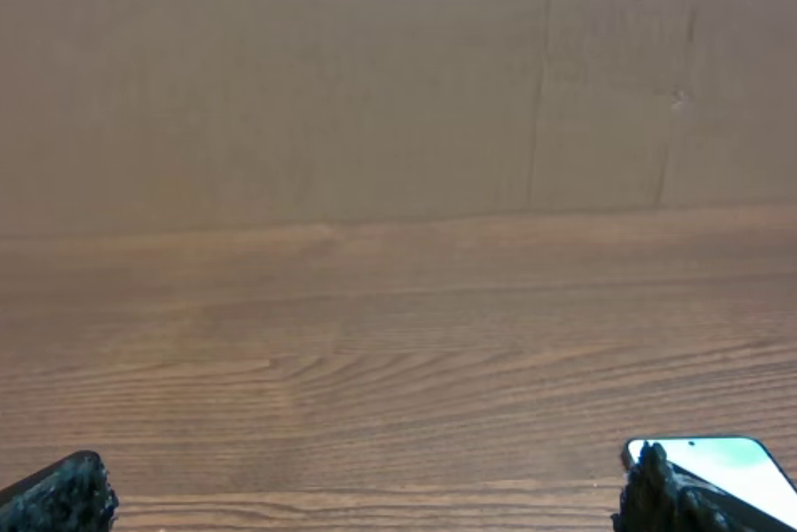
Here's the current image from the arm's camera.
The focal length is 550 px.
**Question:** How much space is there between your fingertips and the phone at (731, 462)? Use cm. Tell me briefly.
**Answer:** Close to 27.9 cm.

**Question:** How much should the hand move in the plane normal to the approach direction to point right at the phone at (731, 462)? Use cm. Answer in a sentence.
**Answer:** It's 19.1 cm right and 13.7 cm down.

